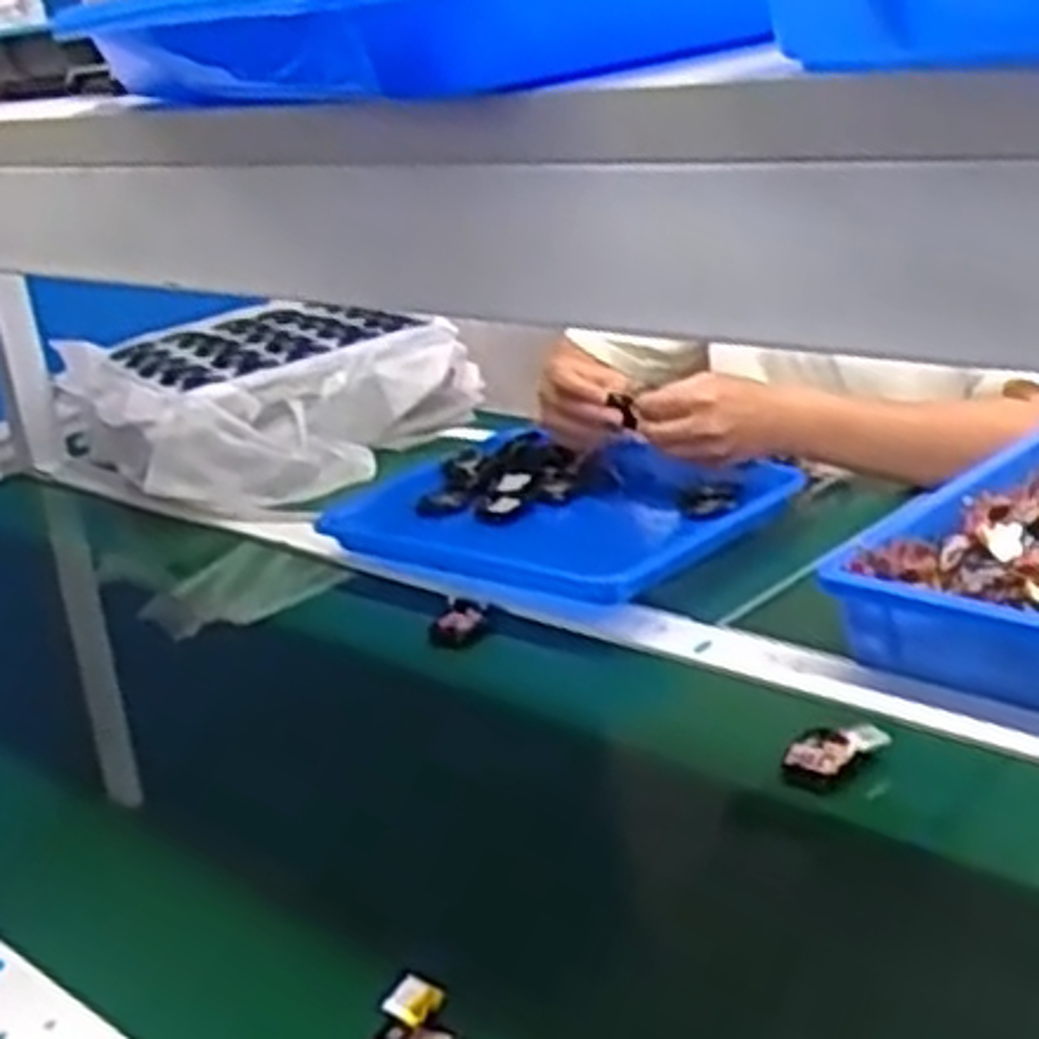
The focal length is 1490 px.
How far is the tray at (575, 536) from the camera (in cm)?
119.1
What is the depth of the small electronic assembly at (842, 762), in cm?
81.3
